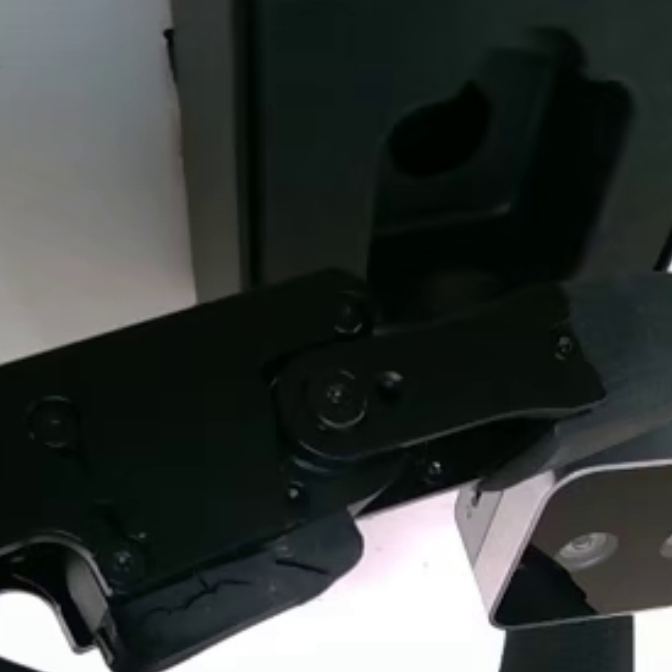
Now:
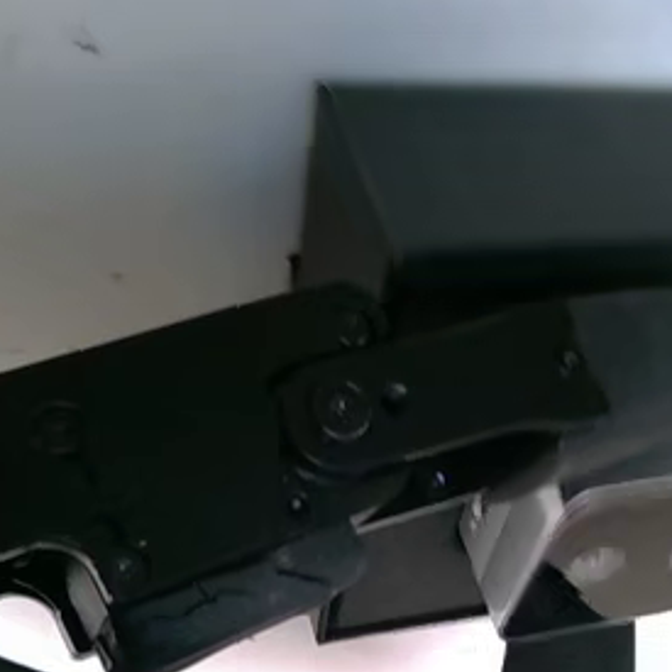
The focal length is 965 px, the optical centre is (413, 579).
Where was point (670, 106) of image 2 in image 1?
out of view
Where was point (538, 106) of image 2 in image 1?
out of view
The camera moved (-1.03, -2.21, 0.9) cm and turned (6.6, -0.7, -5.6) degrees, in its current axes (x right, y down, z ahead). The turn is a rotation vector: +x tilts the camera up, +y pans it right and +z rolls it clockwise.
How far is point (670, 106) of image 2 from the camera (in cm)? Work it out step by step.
Match in image 1: out of view, so can't triangulate
Depth by eye ~ 14.8 cm
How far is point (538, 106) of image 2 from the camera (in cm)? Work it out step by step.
Match in image 1: out of view, so can't triangulate
Depth by eye ~ 14.1 cm
